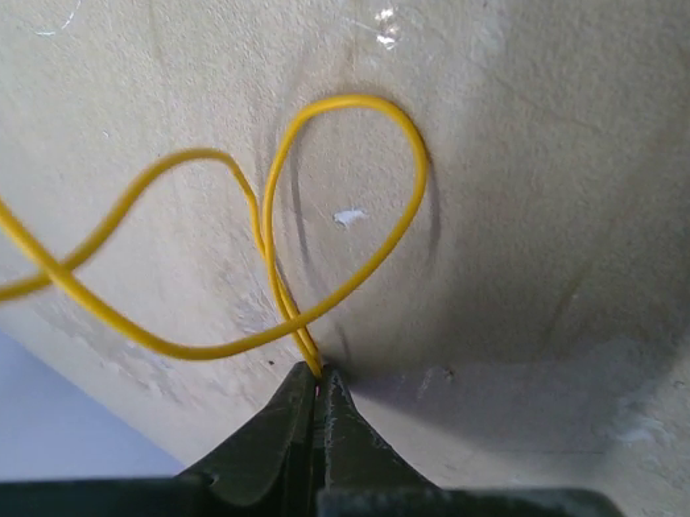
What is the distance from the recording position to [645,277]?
0.076m

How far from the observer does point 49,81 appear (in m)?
0.139

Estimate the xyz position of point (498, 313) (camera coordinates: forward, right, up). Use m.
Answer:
(0.097, 0.029, -0.010)

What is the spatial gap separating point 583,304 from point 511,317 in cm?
1.4

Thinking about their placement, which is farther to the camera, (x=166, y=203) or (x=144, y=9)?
(x=166, y=203)

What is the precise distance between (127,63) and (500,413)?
11.5cm

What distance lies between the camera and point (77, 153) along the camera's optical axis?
0.156 m

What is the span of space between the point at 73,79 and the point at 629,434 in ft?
0.498

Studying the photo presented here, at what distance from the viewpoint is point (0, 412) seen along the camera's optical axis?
0.469m

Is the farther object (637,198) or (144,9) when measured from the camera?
(144,9)

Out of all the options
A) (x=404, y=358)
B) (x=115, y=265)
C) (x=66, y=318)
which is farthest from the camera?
(x=66, y=318)

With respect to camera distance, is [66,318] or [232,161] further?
[66,318]

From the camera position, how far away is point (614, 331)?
0.085 meters

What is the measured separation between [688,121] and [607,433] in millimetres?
65

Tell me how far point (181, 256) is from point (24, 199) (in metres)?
0.095

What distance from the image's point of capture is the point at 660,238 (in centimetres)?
7.1

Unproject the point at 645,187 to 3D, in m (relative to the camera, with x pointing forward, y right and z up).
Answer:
(0.068, 0.040, 0.009)

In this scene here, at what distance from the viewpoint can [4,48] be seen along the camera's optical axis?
0.142 meters

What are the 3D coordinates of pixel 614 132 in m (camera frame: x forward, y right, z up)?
(0.066, 0.035, 0.016)

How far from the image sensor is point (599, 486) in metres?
0.112

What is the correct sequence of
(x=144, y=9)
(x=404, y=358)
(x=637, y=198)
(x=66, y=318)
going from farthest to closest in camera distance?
(x=66, y=318) → (x=404, y=358) → (x=144, y=9) → (x=637, y=198)

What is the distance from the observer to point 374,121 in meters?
0.087

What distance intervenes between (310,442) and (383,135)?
0.054 m
